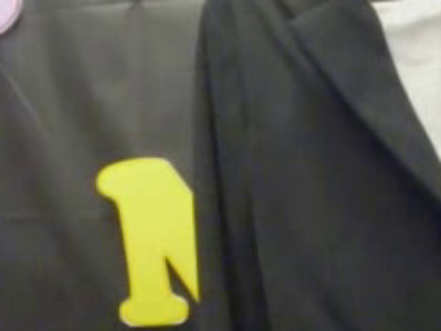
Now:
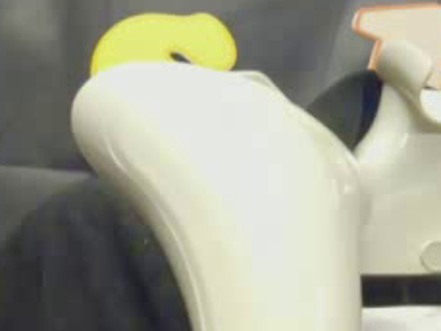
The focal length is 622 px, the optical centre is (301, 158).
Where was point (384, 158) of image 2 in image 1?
out of view
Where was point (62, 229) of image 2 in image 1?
out of view
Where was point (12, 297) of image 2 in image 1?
[225, 19]
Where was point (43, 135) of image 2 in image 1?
out of view
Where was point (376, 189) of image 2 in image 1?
out of view
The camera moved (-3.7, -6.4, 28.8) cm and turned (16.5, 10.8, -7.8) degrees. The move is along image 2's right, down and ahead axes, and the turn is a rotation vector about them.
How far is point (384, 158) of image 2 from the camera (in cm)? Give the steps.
Same point in image 1: out of view, so can't triangulate
Estimated depth ~ 28.4 cm
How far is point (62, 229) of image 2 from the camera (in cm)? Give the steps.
Same point in image 1: out of view, so can't triangulate
Estimated depth ~ 23.3 cm
